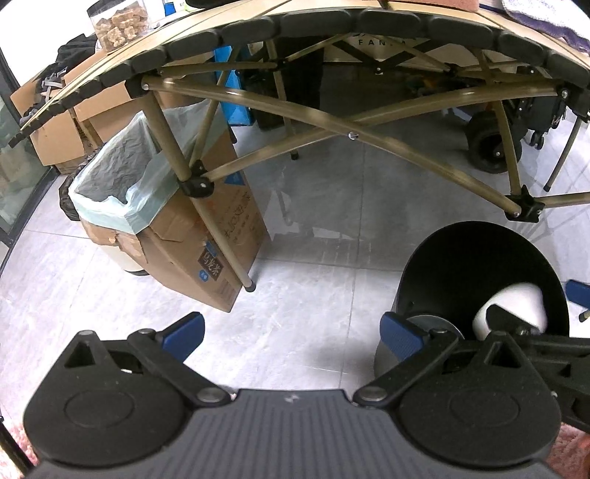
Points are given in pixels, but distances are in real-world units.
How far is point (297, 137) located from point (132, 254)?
28.7 cm

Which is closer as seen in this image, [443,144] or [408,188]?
[408,188]

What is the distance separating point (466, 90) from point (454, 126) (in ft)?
2.69

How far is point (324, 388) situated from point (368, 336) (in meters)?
0.13

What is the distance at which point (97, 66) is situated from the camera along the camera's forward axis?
0.582ft

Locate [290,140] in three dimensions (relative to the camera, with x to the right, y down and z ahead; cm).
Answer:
(-0.2, -10.2, 24.9)

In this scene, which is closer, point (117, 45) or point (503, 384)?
point (503, 384)

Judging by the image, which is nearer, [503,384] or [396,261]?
[503,384]

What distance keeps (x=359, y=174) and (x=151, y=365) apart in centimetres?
72.5

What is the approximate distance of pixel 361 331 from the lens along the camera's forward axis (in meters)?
0.50

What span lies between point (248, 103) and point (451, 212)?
1.921 feet

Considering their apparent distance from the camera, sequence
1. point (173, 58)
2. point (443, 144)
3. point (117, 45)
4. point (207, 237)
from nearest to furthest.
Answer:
point (173, 58), point (117, 45), point (207, 237), point (443, 144)

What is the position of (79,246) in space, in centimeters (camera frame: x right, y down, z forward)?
(-77.7, -0.2, 78.0)

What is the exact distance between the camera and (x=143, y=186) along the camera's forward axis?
0.949 ft

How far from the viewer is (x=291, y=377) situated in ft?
1.54

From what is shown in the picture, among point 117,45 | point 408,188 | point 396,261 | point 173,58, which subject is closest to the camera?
point 173,58

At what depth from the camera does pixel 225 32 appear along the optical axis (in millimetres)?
94

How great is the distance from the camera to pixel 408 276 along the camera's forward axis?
0.27 meters

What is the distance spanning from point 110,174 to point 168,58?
410 mm

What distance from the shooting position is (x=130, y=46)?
192 millimetres

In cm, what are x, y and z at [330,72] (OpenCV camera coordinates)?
(17.6, -82.5, 111.0)

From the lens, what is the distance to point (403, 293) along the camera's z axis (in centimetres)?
25.2

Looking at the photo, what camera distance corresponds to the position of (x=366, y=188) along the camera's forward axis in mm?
686
